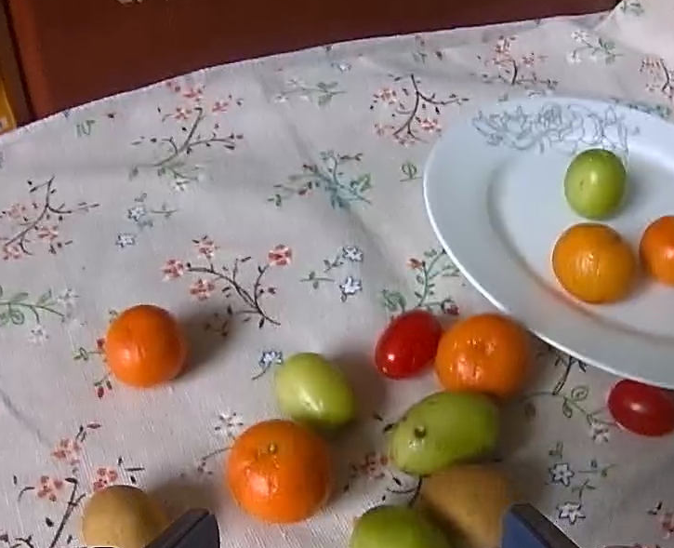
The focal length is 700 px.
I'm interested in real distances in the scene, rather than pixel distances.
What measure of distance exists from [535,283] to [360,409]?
92 millimetres

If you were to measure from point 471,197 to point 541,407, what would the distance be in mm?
109

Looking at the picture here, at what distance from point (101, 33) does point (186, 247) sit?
13.9 cm

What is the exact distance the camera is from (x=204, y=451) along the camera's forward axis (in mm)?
229

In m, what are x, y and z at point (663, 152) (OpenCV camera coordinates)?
(0.182, -0.072, 0.357)

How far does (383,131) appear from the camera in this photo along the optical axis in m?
0.365

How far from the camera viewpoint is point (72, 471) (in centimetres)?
22.1

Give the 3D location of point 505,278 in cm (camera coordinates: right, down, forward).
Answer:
(6.7, 0.1, 27.1)

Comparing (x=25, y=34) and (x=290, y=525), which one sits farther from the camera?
(x=25, y=34)

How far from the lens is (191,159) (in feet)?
1.137

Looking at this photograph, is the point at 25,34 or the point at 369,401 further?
the point at 25,34

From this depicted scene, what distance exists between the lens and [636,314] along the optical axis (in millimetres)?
271

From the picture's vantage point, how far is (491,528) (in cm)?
18.9

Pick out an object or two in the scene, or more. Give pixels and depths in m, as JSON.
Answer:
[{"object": "white plate", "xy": [455, 203], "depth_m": 0.305}]

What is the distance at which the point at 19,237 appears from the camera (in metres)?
0.306

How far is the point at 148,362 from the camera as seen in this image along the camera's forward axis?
0.772ft

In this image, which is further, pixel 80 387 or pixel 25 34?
pixel 25 34

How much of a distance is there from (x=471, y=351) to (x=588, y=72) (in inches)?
11.00
